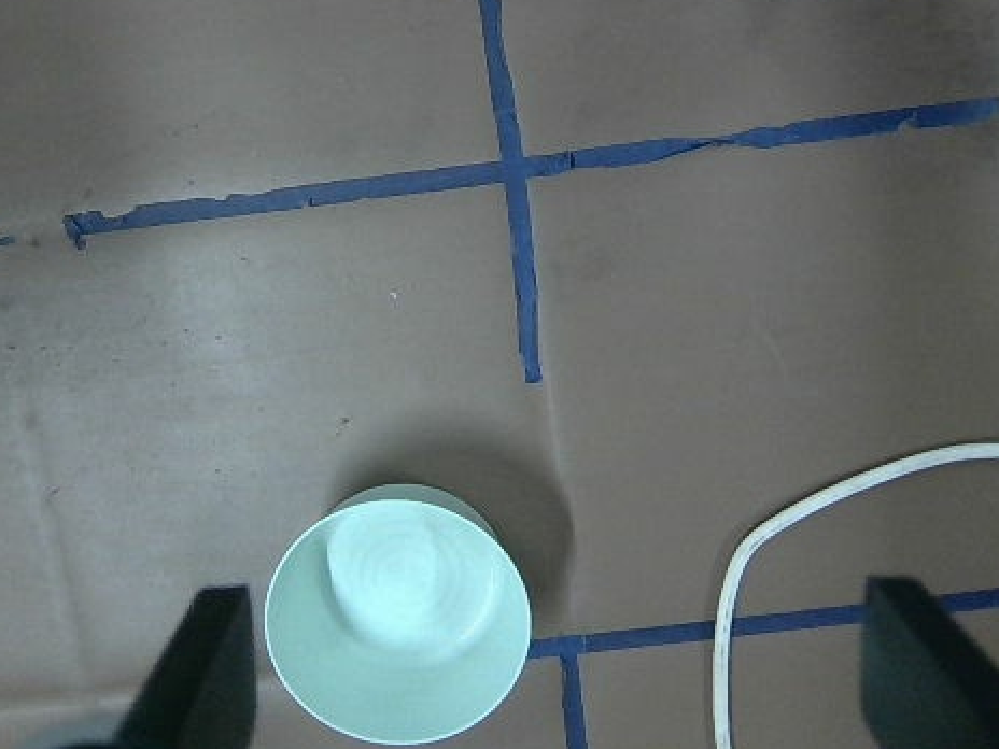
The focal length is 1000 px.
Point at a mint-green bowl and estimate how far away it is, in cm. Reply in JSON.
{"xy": [401, 612], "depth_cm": 48.9}
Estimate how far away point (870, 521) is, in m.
0.48
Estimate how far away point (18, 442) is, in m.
0.48
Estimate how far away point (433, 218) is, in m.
0.46
